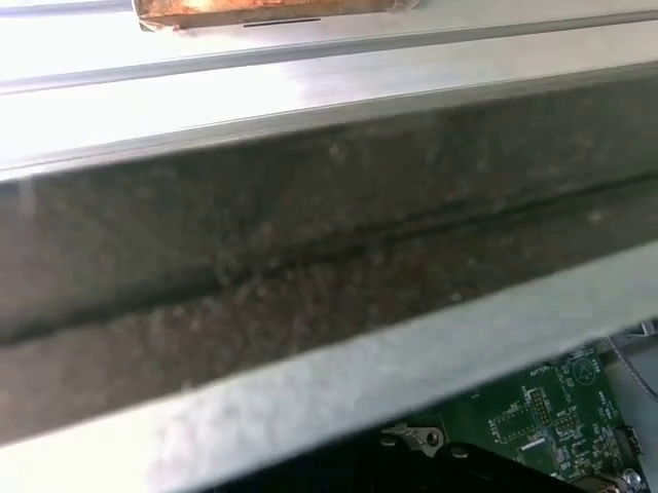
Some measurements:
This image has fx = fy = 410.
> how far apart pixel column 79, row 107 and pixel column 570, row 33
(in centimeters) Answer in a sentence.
The distance separating pixel column 79, row 107 and pixel column 570, row 33 is roughly 30.1 centimeters.
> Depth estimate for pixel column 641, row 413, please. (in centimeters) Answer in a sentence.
Relative to the camera, pixel column 641, row 413 sits at a depth of 19.4 centimeters.
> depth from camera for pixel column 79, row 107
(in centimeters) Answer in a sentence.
The distance from the camera to pixel column 79, row 107 is 18.9 centimeters.
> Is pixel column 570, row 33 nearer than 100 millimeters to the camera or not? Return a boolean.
false
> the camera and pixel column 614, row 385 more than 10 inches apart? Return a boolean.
false
